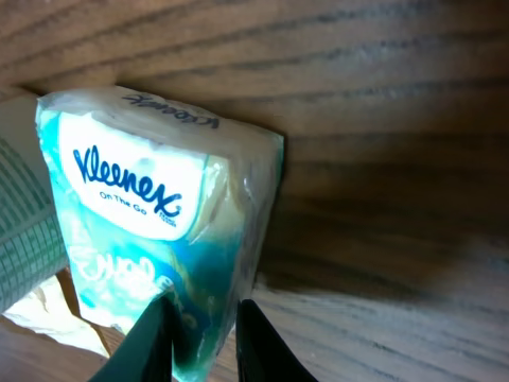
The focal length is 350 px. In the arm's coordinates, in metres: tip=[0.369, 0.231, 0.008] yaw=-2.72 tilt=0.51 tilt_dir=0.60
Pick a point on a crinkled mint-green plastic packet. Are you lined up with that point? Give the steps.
Crinkled mint-green plastic packet: pixel (165, 169)
Spot straight below the gripper: (212, 315)
Offset right in the picture ≈ -0.005 m
Offset up in the picture ≈ 0.047 m
Picture right, in the arm's axes = (cos(yaw), sin(yaw)) = (cos(-2.72), sin(-2.72)) = (-0.912, -0.409)
Picture up, in the arm's axes = (-sin(yaw), cos(yaw)) = (0.409, -0.912)
Move = offset right · picture right + offset up · picture up = -0.005 · (-0.912, -0.409) + 0.047 · (0.409, -0.912) = (0.024, -0.041) m
New position = tip + move = (0.369, 0.231) + (0.024, -0.041) = (0.393, 0.190) m
Length of the move = √(0.024² + (-0.041)²) = 0.048 m
Lined up (within 0.02 m)? 0.048 ≥ 0.02, so no
